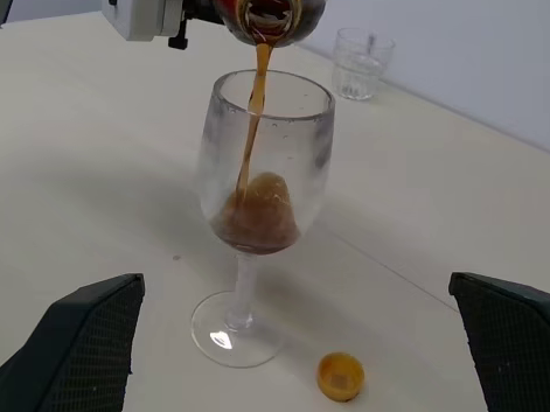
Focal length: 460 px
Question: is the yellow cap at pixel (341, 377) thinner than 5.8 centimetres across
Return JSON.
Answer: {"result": true}

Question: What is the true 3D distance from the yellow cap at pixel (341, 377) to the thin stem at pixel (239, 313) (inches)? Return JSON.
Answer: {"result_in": 3.1}

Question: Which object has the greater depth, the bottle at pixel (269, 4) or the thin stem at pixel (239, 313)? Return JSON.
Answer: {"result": "thin stem"}

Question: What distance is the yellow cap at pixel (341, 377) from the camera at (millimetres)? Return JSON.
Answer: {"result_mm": 301}

